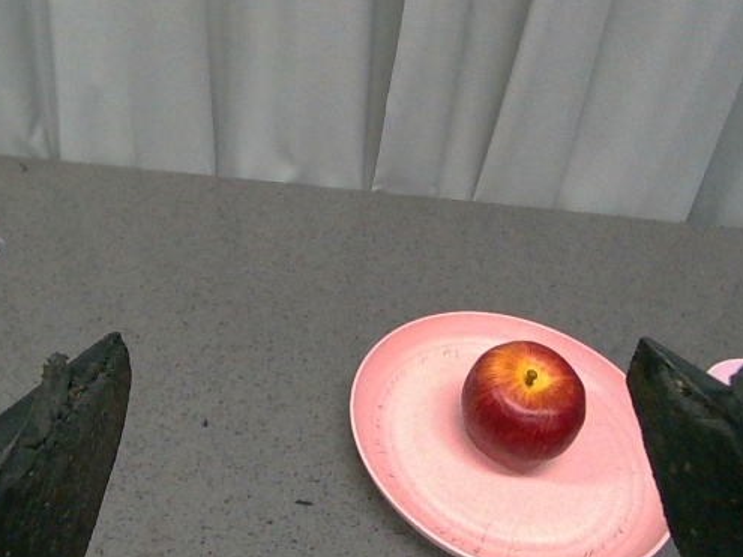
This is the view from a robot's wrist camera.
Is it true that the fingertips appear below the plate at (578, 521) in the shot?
No.

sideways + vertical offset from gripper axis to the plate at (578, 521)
Move 6.2 inches right and 11.0 inches down.

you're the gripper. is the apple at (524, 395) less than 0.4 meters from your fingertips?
yes

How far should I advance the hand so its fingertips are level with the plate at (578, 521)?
Around 6.4 inches forward.

